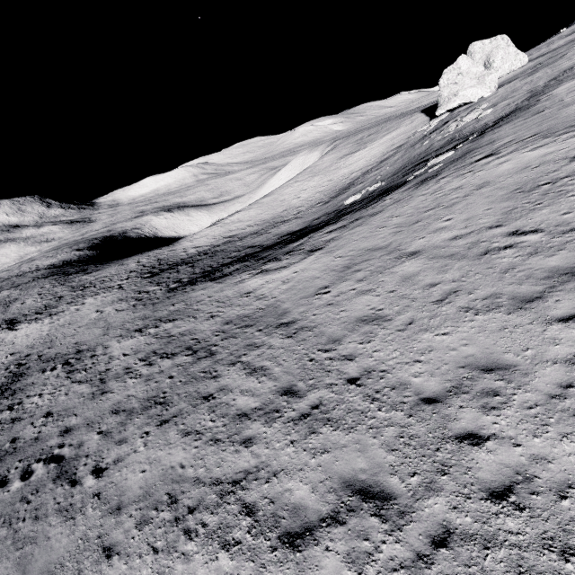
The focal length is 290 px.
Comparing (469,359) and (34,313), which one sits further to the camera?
(34,313)

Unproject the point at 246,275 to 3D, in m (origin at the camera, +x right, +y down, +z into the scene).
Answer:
(-3.33, -0.99, 23.39)

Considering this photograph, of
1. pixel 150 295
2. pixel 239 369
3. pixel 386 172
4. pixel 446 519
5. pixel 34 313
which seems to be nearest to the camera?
pixel 446 519

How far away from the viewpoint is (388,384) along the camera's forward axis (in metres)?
8.12

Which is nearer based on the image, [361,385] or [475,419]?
[475,419]

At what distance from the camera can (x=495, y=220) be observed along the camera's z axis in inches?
471

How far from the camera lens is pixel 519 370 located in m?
6.75

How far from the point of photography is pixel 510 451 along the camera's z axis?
561 cm

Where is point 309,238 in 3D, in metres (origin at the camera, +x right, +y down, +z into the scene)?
(1.86, -4.14, 24.33)

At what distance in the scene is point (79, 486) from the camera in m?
9.84

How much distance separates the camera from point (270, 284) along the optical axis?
1870cm

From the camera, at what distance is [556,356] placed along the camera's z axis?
21.7 ft

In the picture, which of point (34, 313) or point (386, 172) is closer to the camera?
point (386, 172)

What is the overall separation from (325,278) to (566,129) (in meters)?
14.9

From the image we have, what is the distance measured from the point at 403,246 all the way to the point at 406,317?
5.31 metres

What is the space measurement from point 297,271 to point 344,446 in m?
12.1

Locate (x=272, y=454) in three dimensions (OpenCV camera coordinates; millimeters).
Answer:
(-408, 4585, 7910)

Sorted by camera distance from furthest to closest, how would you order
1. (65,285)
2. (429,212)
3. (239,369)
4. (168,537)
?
(65,285)
(429,212)
(239,369)
(168,537)

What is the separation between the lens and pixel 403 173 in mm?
27688

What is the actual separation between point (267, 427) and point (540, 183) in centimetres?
1494

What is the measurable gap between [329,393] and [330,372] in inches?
34.4

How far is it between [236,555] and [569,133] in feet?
72.8

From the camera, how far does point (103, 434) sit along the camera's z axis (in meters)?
11.9
